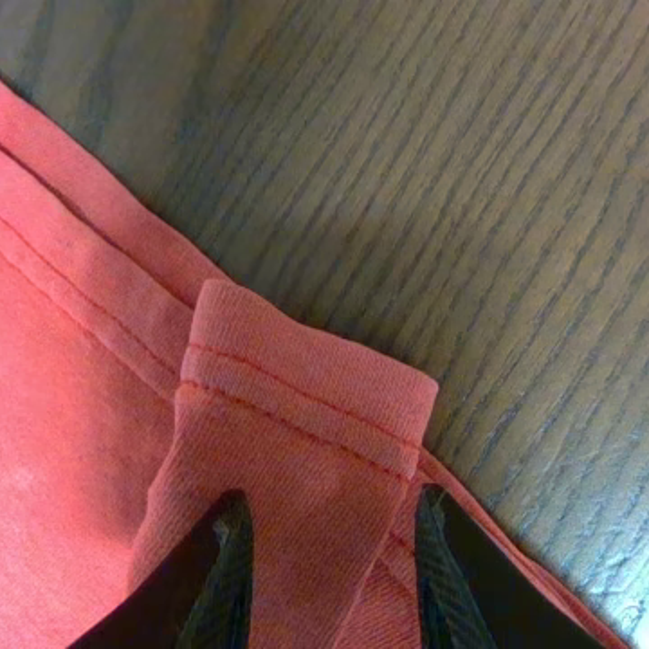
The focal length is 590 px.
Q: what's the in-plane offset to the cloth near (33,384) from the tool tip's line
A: 6.7 cm to the left / 0.4 cm up
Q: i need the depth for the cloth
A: about 13.1 cm
